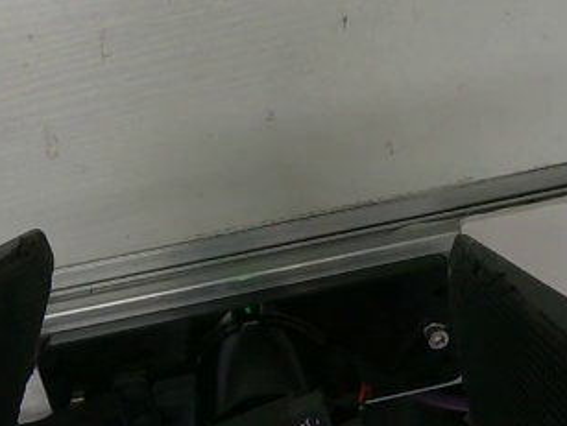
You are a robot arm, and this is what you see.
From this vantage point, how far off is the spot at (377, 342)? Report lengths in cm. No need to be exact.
It's roughly 36 centimeters from the lens.

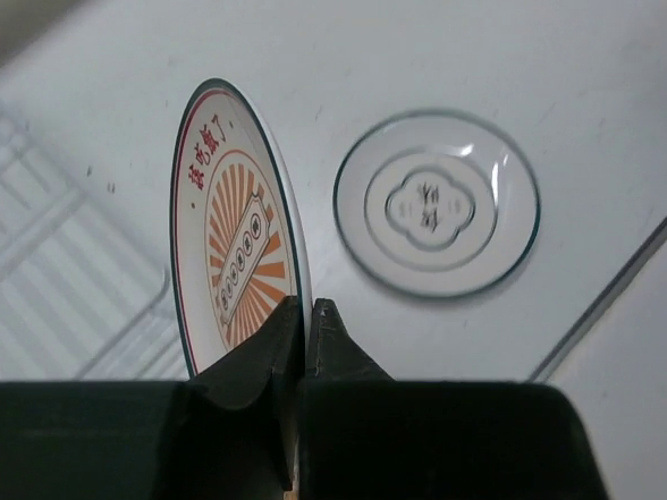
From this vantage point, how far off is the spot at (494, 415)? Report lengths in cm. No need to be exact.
It's roughly 3 centimeters from the lens.

